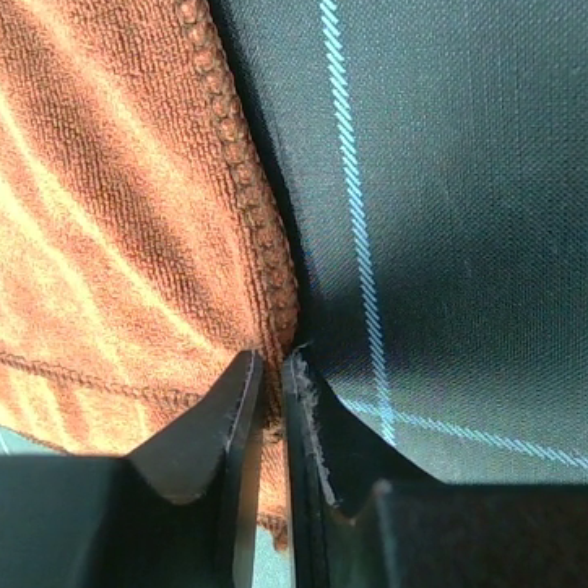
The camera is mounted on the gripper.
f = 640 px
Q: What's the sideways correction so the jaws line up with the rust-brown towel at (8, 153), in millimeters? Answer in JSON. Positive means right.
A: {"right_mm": -73}
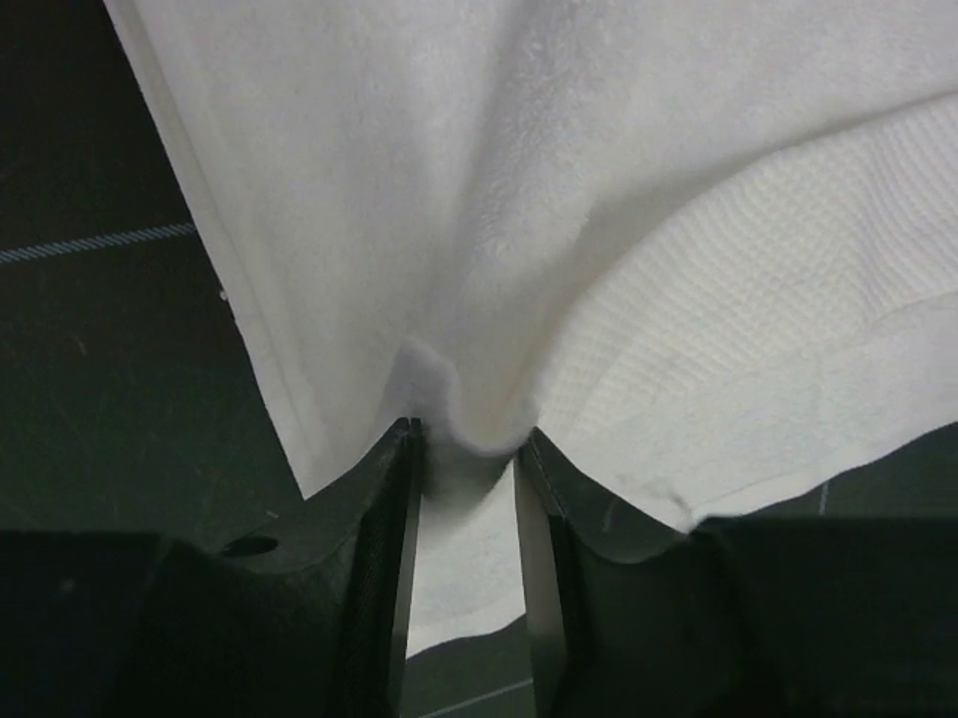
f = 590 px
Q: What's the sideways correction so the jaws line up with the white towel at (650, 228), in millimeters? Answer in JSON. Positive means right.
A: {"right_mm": 54}
